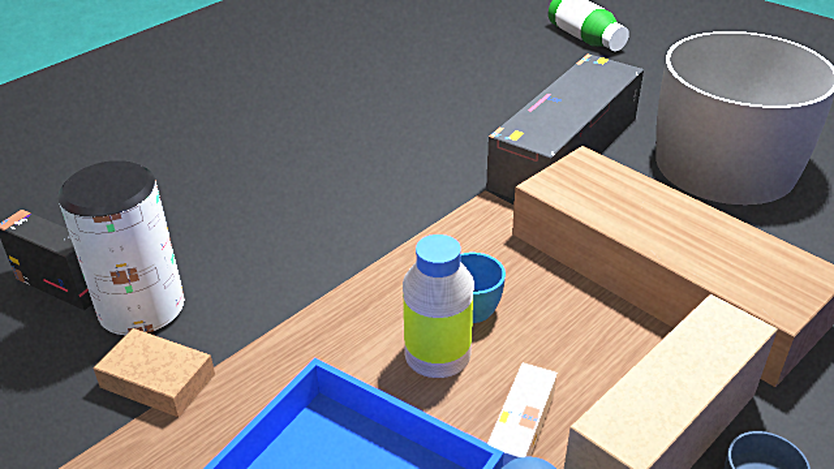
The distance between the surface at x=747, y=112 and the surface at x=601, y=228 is 6.7 inches.
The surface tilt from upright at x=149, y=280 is 0°.
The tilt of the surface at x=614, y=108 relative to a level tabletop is 89°.
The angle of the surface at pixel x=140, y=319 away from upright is 0°.
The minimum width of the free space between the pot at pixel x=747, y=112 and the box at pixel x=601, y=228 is 2.7 inches.
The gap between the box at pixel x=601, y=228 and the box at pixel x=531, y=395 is 4.6 inches.
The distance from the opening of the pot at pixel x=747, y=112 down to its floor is 4.0 inches.
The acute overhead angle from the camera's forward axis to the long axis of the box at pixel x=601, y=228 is 43°.
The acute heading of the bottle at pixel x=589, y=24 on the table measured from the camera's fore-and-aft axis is 31°.
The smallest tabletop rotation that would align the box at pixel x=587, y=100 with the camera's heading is 36°.
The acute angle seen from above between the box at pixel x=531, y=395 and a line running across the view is 67°.
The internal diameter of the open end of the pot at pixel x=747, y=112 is 5.5 inches.
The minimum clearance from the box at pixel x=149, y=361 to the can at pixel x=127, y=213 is 0.4 inches.
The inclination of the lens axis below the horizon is 38°.
